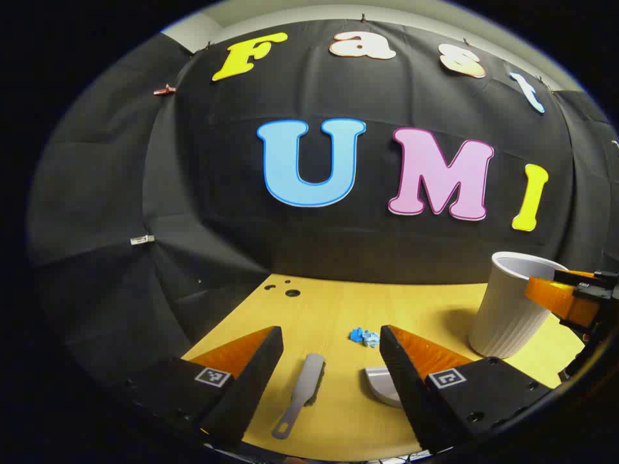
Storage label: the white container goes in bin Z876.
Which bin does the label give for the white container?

Bin Z876

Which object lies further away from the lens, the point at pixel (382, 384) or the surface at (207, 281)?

surface at (207, 281)

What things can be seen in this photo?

A yellowish table with a white container, a grey-handled tool, a rounded grey object and a small blue item, plus colourful letters on a black cloth and black-and-orange gripper fingers.

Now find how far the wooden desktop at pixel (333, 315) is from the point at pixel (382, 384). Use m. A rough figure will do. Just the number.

0.30

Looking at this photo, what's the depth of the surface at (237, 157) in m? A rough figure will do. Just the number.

0.66

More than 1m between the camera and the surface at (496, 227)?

Nope.

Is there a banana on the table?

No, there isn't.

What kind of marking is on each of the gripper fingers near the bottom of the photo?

A black-and-white square tag

